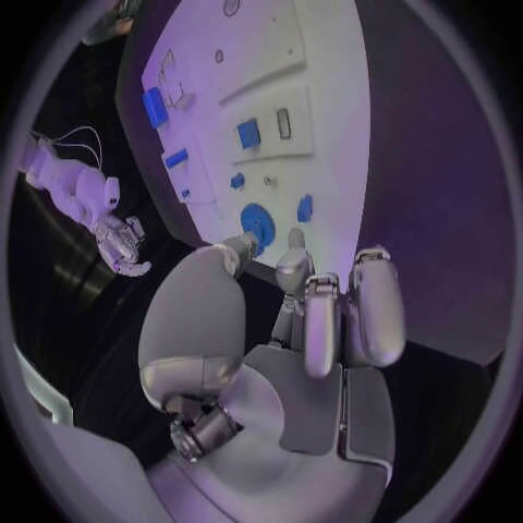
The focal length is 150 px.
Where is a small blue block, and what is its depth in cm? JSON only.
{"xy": [250, 135], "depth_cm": 13.4}
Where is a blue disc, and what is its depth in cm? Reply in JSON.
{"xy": [255, 218], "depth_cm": 21.5}
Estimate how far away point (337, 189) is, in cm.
13.8
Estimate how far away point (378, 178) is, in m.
0.106
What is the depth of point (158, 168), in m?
0.318
